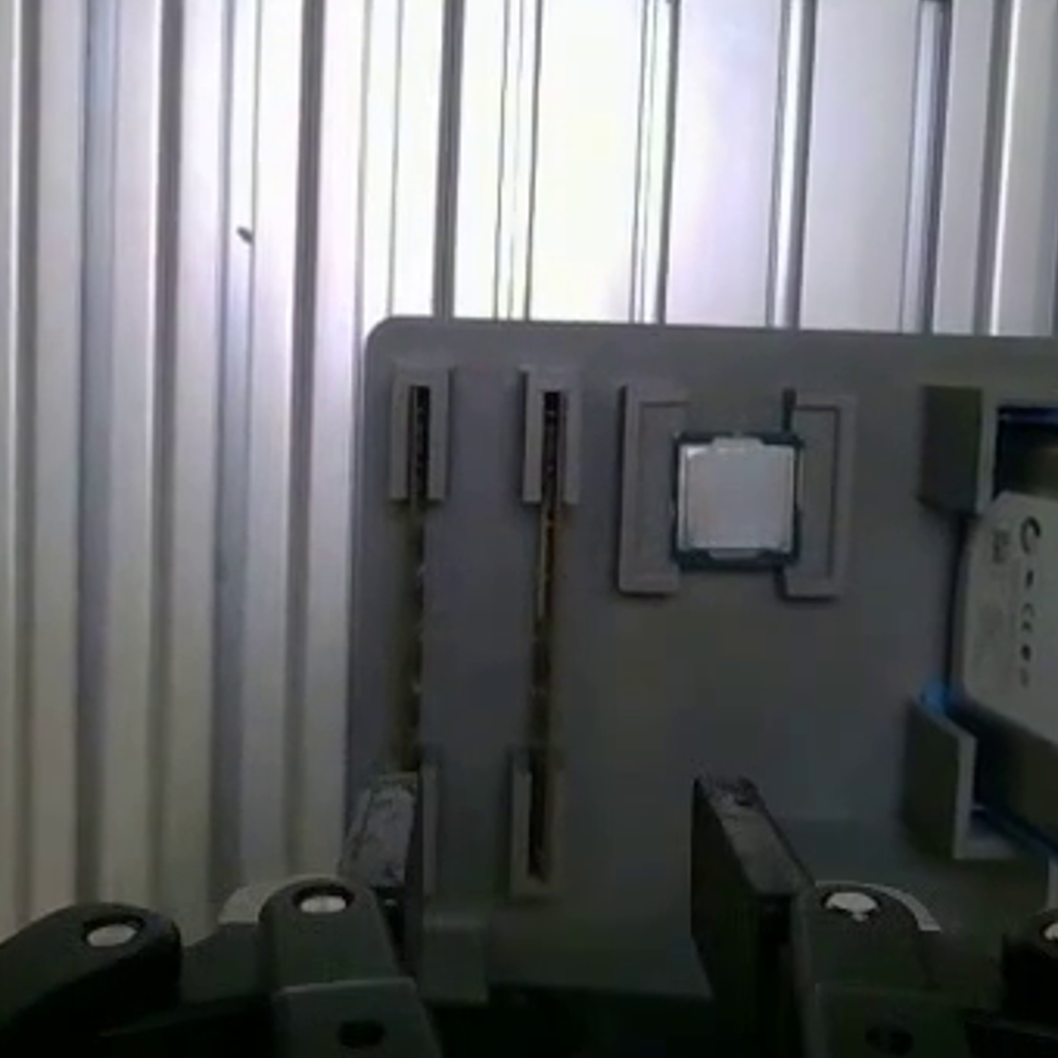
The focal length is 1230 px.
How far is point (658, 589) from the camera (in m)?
0.344
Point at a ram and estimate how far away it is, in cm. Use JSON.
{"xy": [546, 620], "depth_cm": 35.0}
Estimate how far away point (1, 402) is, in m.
0.353
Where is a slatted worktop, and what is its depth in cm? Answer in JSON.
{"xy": [32, 496], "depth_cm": 35.6}
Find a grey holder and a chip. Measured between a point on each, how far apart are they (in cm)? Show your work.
Grey holder: pixel (857, 754), depth ≈ 35.8 cm
Chip: pixel (732, 496), depth ≈ 34.0 cm
Offset in the image plane ≈ 8.6 cm
Depth offset = 35.8 − 34.0 = 1.8 cm
Straight-line distance = √(offset in the image plane² + depth offset²) = √(8.6² + 1.8²) = 8.8 cm
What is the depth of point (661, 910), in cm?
36.1
